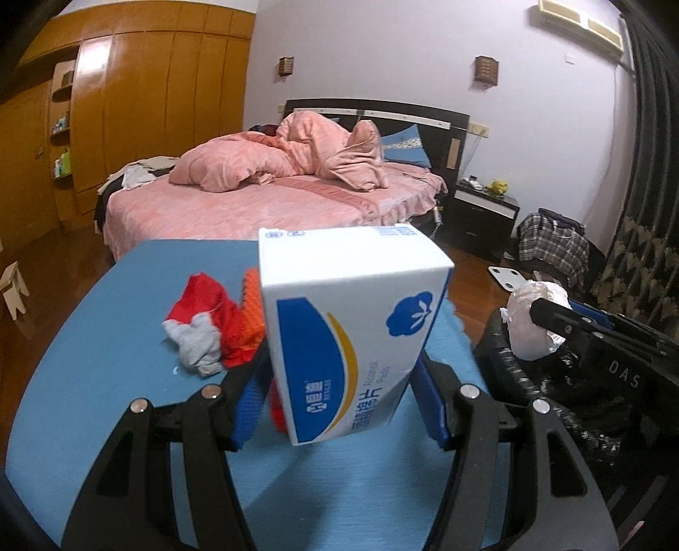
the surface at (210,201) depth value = 0.80 meters
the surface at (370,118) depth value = 2.05 meters
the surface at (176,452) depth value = 0.15 meters
